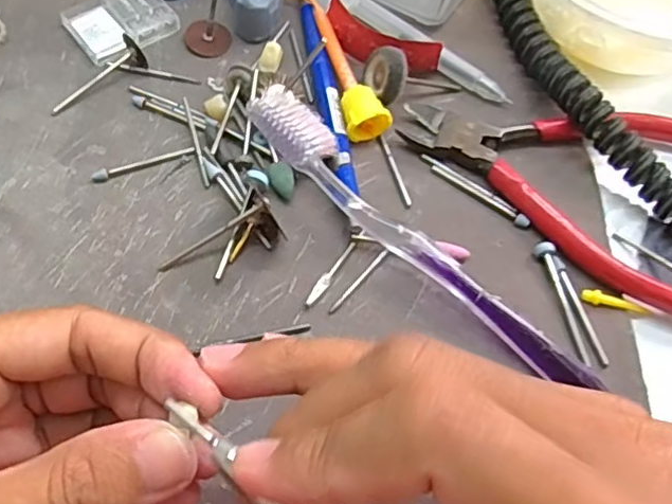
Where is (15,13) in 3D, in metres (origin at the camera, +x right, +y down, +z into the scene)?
(-0.152, -0.113, 0.283)

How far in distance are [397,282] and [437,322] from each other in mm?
20

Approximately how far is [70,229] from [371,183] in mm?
121

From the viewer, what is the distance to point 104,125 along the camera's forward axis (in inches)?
10.18

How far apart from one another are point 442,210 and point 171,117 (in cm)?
11.8

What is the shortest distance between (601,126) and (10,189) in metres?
0.233

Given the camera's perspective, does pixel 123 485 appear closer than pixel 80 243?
Yes

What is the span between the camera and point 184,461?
0.145 metres

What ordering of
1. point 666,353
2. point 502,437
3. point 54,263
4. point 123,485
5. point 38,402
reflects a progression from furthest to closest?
point 666,353 > point 54,263 > point 38,402 > point 123,485 > point 502,437

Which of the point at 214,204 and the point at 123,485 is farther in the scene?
the point at 214,204

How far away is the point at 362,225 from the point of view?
0.802 ft

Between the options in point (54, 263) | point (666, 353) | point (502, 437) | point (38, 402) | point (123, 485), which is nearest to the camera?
point (502, 437)

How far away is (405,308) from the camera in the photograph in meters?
0.240

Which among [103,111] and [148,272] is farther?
[103,111]

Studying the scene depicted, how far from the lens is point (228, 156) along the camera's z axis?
25.5cm

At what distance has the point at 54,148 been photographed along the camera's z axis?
9.83 inches

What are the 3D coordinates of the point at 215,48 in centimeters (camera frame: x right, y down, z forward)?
(-5.6, -9.4, 28.8)

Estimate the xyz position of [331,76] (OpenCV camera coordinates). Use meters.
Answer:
(-0.003, -0.076, 0.278)

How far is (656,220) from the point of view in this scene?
273mm

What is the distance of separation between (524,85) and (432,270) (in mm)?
114

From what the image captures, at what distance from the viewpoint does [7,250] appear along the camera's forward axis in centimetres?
22.6

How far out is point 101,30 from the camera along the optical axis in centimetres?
27.9

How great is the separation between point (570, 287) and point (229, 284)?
0.125 m
